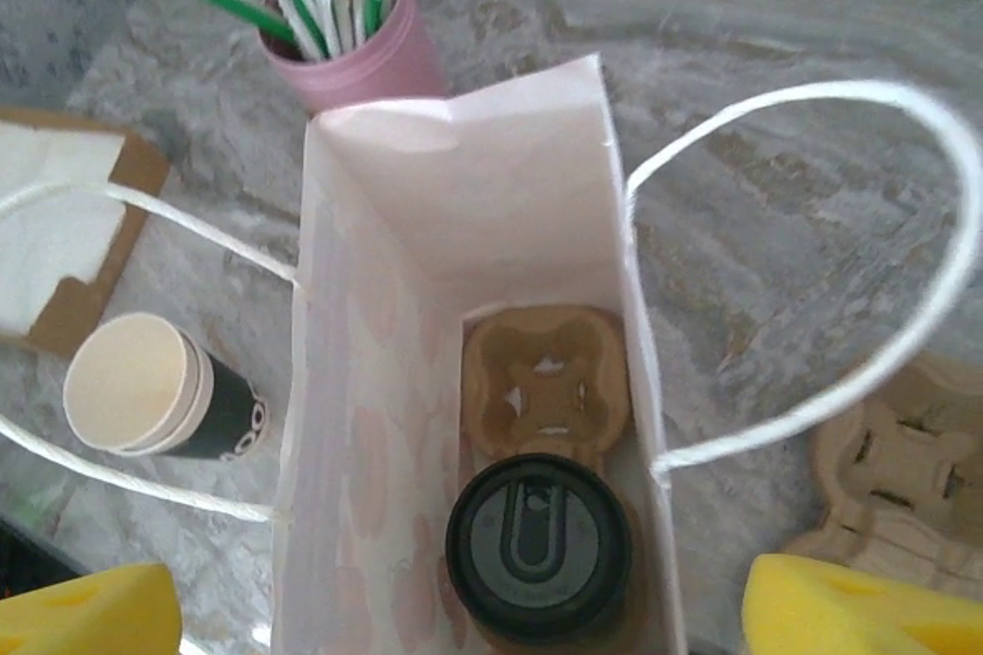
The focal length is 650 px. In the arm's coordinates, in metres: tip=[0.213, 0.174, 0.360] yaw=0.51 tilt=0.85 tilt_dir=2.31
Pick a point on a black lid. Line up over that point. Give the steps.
Black lid: at (539, 549)
Going straight down, the gripper lands at: (583, 596)
Gap right in the image ≈ -0.018 m
Gap up in the image ≈ 0.021 m
Image right, in the arm's axes = (cos(yaw), sin(yaw)) = (cos(0.51), sin(0.51)) = (0.873, 0.488)
Image up, in the arm's axes = (-sin(yaw), cos(yaw)) = (-0.488, 0.873)
Move = gap right × image right + gap up × image up = -0.018 × (0.873, 0.488) + 0.021 × (-0.488, 0.873) = (-0.026, 0.010) m
Goal = tip + move = (0.213, 0.174) + (-0.026, 0.010) = (0.187, 0.184) m
Length of the move = √((-0.026)² + 0.010²) = 0.028 m
Already lined up (within 0.02 m)? 0.028 ≥ 0.02, so no
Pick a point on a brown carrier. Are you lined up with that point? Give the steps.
Brown carrier: at (549, 382)
Going straight down, the gripper lands at: (583, 596)
Gap right in the image ≈ -0.021 m
Gap up in the image ≈ 0.141 m
Image right, in the arm's axes = (cos(yaw), sin(yaw)) = (cos(0.51), sin(0.51)) = (0.873, 0.488)
Image up, in the arm's axes = (-sin(yaw), cos(yaw)) = (-0.488, 0.873)
Move = gap right × image right + gap up × image up = -0.021 × (0.873, 0.488) + 0.141 × (-0.488, 0.873) = (-0.087, 0.113) m
Goal = tip + move = (0.213, 0.174) + (-0.087, 0.113) = (0.126, 0.287) m
Length of the move = √((-0.087)² + 0.113²) = 0.143 m
Lined up (within 0.02 m)? 0.143 ≥ 0.02, so no
